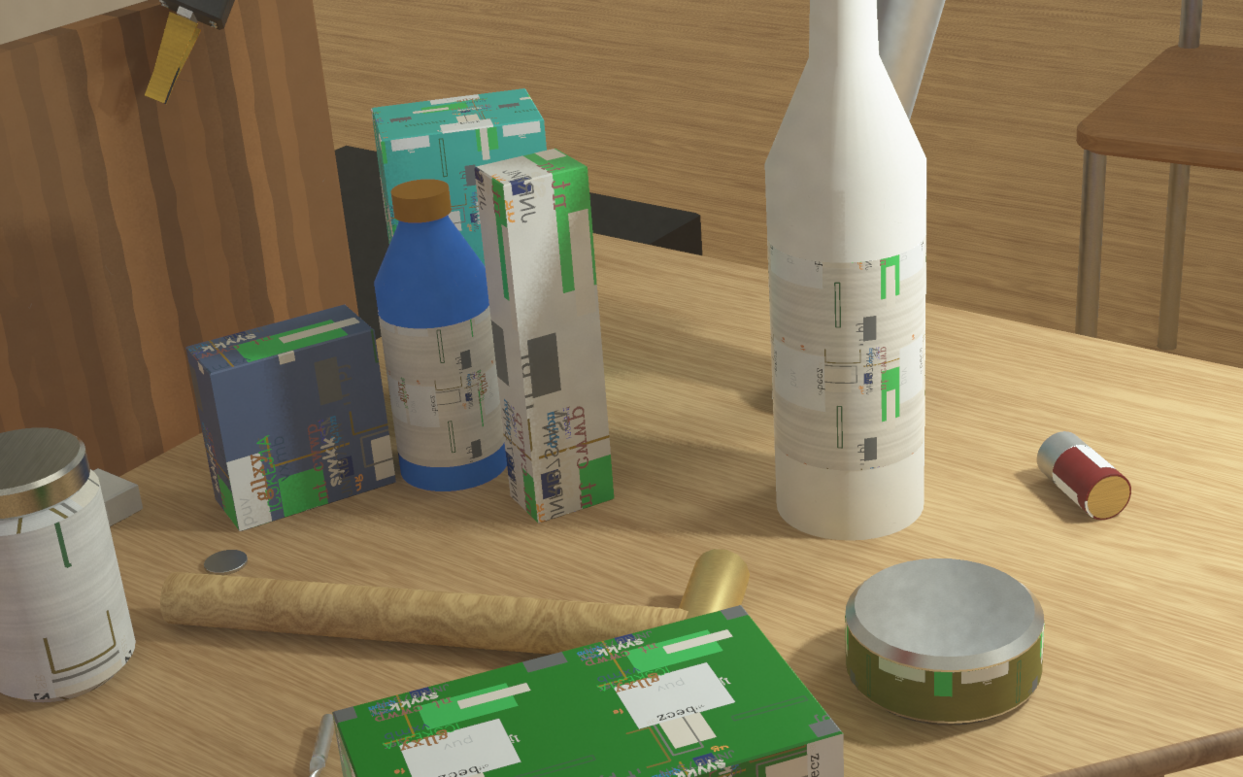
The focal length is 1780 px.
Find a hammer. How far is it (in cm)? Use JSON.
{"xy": [438, 610], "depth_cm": 81.5}
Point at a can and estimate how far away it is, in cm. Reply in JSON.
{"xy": [944, 641], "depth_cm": 74.5}
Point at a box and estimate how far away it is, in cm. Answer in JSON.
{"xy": [546, 331], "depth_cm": 88.4}
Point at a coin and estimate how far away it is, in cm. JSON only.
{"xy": [225, 562], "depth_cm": 90.8}
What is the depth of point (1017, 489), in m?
0.92
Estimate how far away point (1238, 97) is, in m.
2.25
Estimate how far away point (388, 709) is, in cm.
67.9
